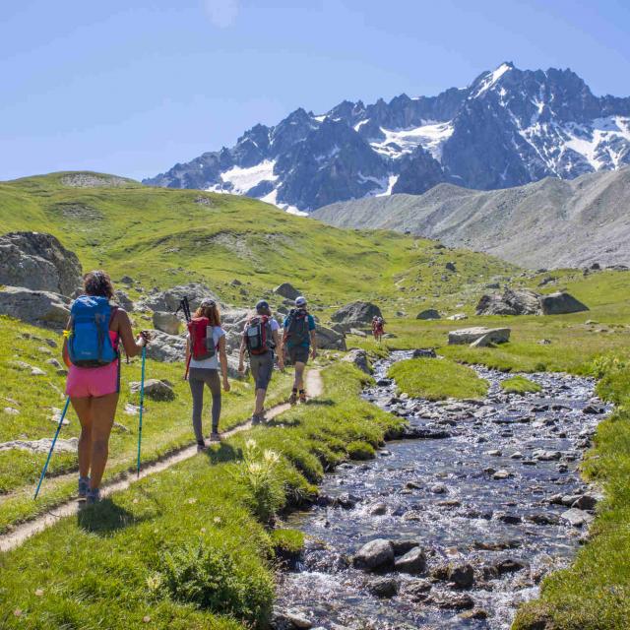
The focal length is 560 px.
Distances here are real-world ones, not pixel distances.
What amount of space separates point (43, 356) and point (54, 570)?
17.1 metres

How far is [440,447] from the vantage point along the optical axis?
21.0 m

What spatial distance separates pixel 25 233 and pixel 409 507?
3387cm

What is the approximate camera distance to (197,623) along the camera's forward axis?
8.20 metres

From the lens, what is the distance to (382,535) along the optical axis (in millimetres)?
12906

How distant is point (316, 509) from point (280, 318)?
1735 inches

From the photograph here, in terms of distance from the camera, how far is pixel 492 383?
3697cm

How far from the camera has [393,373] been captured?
133 ft

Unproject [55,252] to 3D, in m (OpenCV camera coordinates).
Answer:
(-17.75, -4.28, 38.62)

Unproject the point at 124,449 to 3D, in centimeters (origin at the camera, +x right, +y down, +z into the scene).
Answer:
(-547, 386, 1620)

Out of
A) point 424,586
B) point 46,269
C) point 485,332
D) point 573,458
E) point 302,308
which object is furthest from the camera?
point 485,332

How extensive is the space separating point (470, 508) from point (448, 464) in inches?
168

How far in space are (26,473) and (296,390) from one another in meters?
13.6

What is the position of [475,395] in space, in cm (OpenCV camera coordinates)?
(898, 448, 3150)

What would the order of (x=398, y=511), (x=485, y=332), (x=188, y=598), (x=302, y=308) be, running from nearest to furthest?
(x=188, y=598) < (x=398, y=511) < (x=302, y=308) < (x=485, y=332)

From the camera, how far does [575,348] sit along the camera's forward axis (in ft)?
163

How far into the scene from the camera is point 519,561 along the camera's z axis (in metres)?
11.2

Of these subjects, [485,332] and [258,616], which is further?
[485,332]

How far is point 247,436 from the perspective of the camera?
1742 cm

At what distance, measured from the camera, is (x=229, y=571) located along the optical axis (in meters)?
9.52

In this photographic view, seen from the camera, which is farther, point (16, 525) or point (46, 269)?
point (46, 269)

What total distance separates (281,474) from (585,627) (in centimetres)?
852

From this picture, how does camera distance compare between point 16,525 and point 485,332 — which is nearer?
point 16,525
